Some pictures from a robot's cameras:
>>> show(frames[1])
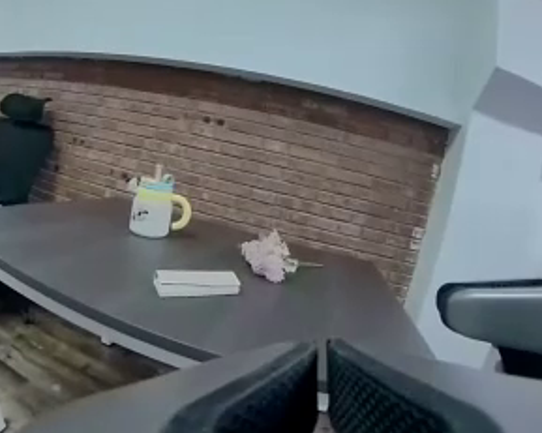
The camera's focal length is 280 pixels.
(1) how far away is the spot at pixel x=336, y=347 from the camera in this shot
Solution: 10.4 cm
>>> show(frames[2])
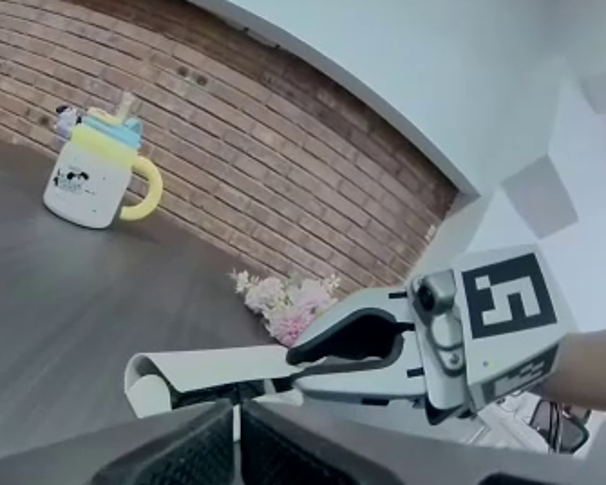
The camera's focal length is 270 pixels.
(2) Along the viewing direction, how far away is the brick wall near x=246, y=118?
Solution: 87.1 cm
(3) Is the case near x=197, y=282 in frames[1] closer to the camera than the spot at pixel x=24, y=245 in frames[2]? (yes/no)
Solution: no
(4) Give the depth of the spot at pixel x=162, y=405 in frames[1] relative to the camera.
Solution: 6.0 cm
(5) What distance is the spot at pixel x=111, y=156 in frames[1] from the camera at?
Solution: 142.3 cm
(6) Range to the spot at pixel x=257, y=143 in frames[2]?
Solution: 89.7 cm
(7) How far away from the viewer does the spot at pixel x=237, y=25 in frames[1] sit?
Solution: 112.0 cm
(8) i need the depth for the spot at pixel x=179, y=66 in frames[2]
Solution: 77.5 cm
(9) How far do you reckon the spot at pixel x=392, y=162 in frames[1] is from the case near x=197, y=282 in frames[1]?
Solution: 102.9 cm
